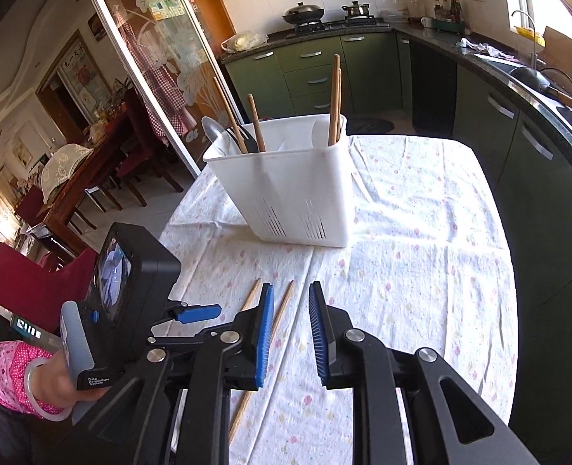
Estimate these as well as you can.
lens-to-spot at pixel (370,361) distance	6 cm
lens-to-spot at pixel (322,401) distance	20 cm
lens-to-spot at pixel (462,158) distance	34 cm
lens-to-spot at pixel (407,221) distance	30 cm
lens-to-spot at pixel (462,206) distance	28 cm
